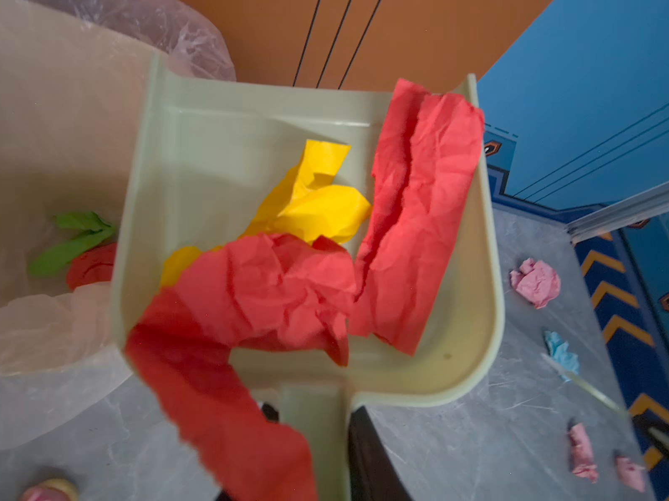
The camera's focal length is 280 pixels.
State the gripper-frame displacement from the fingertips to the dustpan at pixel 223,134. The fingertips will meet the dustpan at pixel 223,134 after a gripper-frame move of 3.7 cm to the left, 7.3 cm up and 7.0 cm forward.
